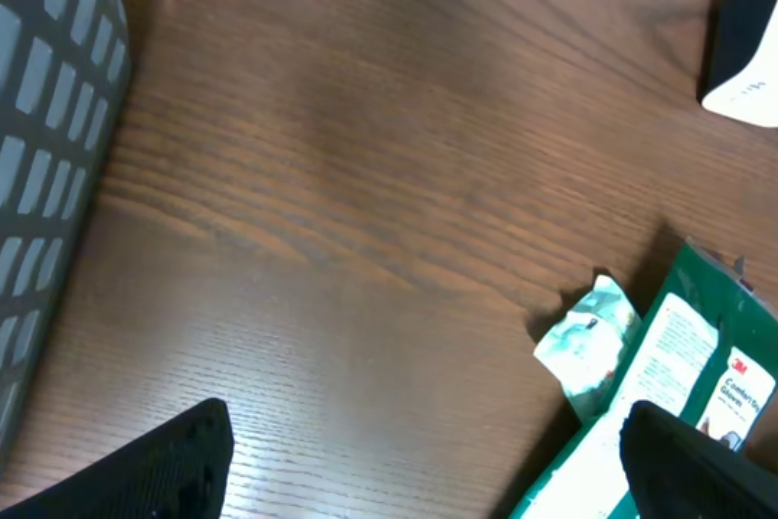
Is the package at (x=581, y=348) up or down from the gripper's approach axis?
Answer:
The gripper should go down.
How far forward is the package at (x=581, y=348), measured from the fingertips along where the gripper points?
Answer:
The package at (x=581, y=348) is 190 mm ahead.
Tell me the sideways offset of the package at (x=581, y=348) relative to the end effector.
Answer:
About 111 mm to the right, I think.
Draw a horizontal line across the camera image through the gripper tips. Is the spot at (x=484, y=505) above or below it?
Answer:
In the camera image, the spot at (x=484, y=505) is below the gripper tips.
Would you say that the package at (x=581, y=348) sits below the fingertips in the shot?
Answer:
No.
